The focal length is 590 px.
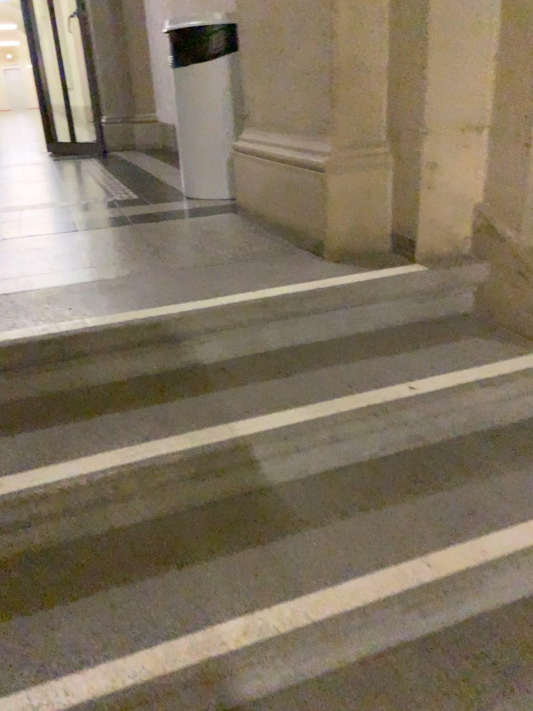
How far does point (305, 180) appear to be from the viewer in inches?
65.0

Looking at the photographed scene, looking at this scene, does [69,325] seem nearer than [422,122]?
Yes

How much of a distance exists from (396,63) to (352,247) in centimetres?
47

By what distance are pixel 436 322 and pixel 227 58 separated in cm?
145

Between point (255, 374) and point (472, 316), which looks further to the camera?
point (472, 316)

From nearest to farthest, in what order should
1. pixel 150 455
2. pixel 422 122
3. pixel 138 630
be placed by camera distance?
pixel 138 630
pixel 150 455
pixel 422 122

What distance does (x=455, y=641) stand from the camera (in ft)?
3.41

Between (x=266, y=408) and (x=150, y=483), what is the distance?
28 cm

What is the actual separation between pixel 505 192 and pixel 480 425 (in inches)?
22.3

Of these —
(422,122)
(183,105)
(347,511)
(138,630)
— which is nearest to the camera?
(138,630)

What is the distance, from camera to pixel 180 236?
77.3 inches

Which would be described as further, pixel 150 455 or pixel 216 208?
pixel 216 208

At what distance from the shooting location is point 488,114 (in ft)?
4.81

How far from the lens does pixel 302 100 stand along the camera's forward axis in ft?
5.38

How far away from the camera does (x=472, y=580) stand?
3.36ft

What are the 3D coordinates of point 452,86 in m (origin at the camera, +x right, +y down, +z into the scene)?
(0.45, -0.64, 1.43)

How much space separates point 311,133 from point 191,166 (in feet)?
3.82

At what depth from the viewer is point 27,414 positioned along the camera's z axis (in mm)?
1236

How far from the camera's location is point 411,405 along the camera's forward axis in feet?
4.14

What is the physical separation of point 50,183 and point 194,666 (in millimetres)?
3119

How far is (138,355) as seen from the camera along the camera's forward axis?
1351mm

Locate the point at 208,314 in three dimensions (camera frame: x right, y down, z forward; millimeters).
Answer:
(-131, -78, 1352)

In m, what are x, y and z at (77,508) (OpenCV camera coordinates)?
(-0.34, 0.29, 1.08)
